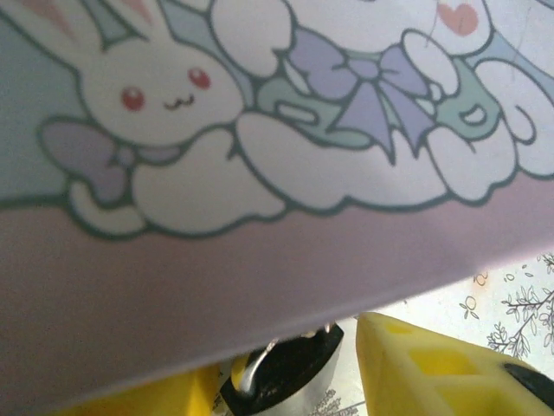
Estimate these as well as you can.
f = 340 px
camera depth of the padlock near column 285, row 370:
9 cm
